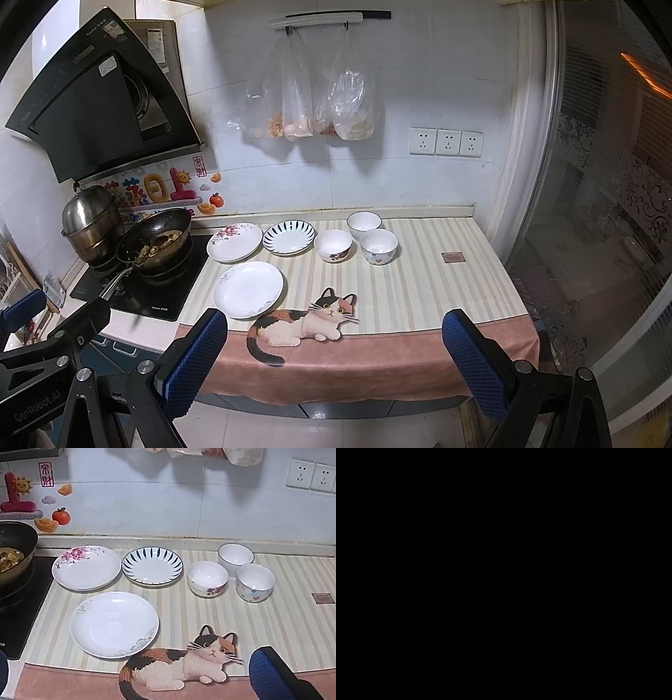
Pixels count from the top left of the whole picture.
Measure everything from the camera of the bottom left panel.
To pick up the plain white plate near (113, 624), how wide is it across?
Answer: Approximately 21.3cm.
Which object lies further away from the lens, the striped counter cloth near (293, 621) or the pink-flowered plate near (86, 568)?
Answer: That would be the pink-flowered plate.
